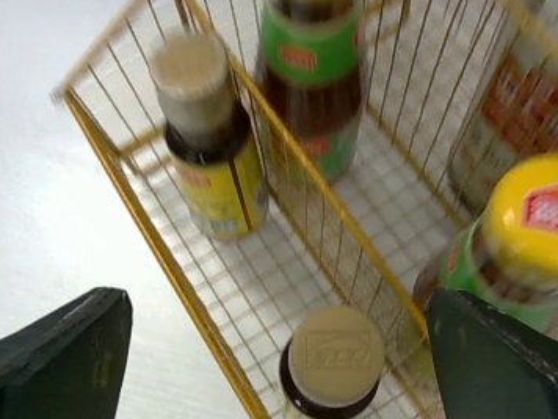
Question: How far should the jaws open to grab the tan cap seen at (331, 363) in centimeters?
Answer: 2.7

Question: What's the camera's distance to the tan cap seen at (331, 363) in centimeters?
Answer: 17.7

